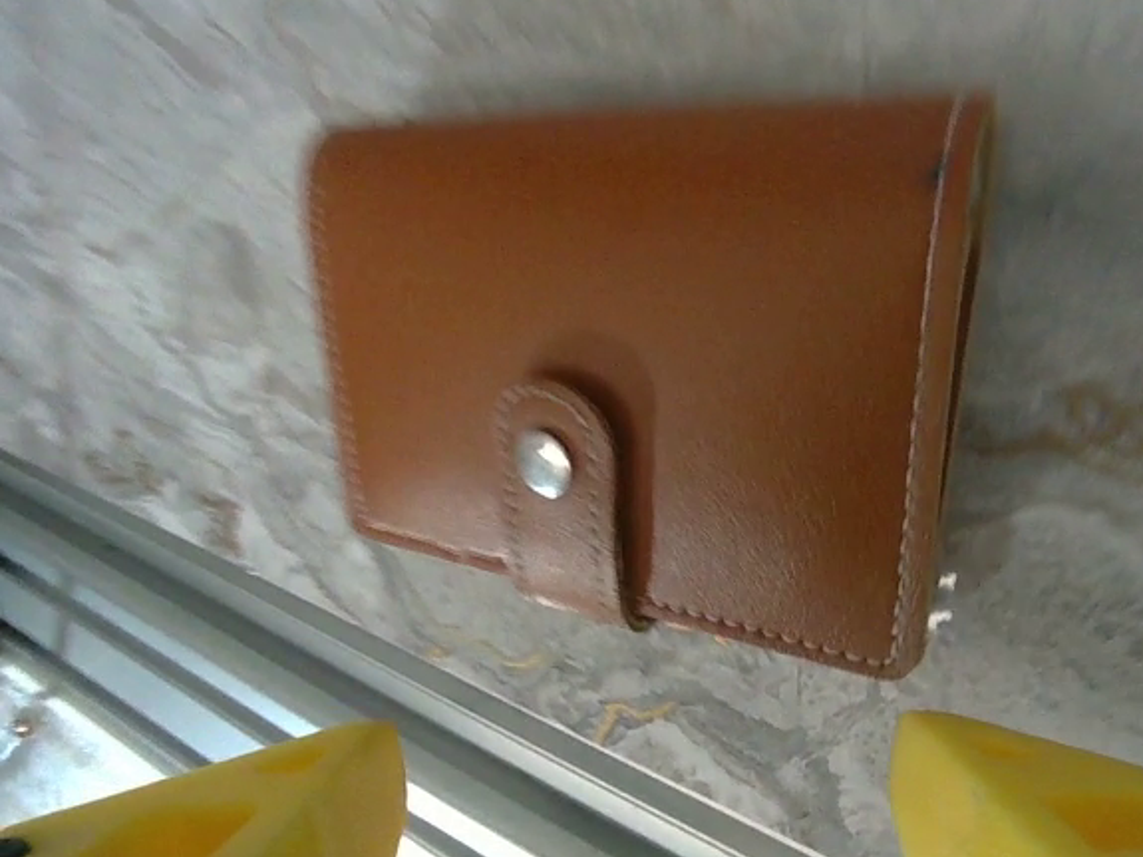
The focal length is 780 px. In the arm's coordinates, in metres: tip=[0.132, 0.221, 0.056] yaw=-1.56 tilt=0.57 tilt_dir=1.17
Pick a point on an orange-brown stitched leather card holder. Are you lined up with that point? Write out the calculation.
Orange-brown stitched leather card holder: at (647, 348)
Spot straight below the gripper: (777, 621)
Error right in the image ≈ -0.010 m
Error up in the image ≈ 0.046 m
Image right, in the arm's axes = (cos(yaw), sin(yaw)) = (cos(-1.56), sin(-1.56)) = (0.011, -1.000)
Image up, in the arm's axes = (-sin(yaw), cos(yaw)) = (1.000, 0.011)
Move = error right · image right + error up · image up = -0.010 · (0.011, -1.000) + 0.046 · (1.000, 0.011) = (0.046, 0.011) m
Target = tip + move = (0.132, 0.221) + (0.046, 0.011) = (0.178, 0.232) m
Distance to move = √(0.046² + 0.011²) = 0.047 m
Lined up (within 0.02 m)? 0.047 ≥ 0.02, so no
